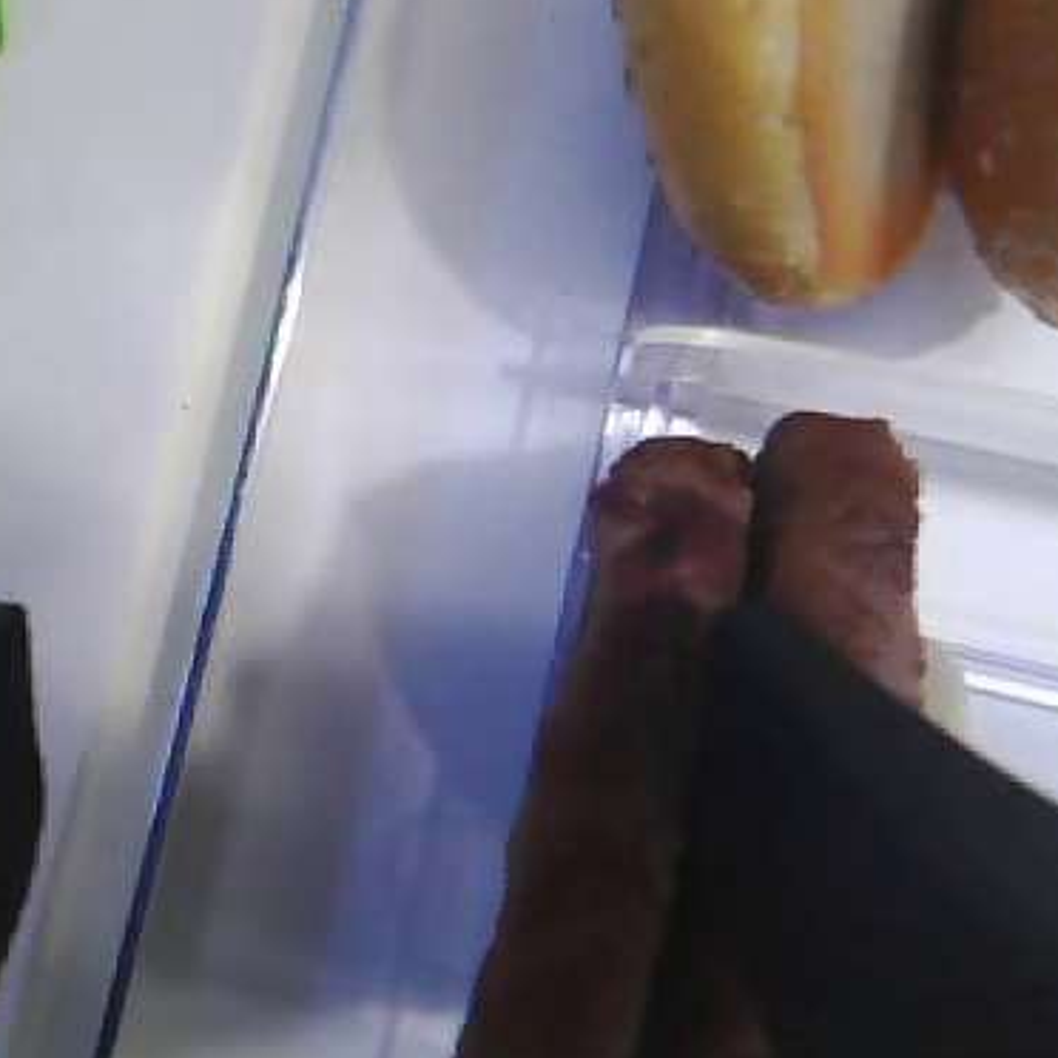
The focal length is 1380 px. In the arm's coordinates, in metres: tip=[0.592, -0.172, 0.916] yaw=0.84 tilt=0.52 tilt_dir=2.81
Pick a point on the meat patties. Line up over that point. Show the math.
Meat patties: pixel (669, 749)
Spot straight below the gripper: (508, 608)
Offset right in the image ~ 0.026 m
Offset up in the image ~ -0.006 m
Image right, in the arm's axes = (cos(yaw), sin(yaw)) = (cos(0.84), sin(0.84)) = (0.667, 0.745)
Image up, in the arm's axes = (-sin(yaw), cos(yaw)) = (-0.745, 0.667)
Move = offset right * image right + offset up * image up = 0.026 * (0.667, 0.745) + (-0.006) * (-0.745, 0.667) = (0.022, 0.015) m
Goal = tip + move = (0.592, -0.172) + (0.022, 0.015) = (0.614, -0.157) m
Length of the move = sqrt(0.022**2 + 0.015**2) = 0.027 m
Lined up to begin with (within 0.02 m)? 0.027 >= 0.02, so no
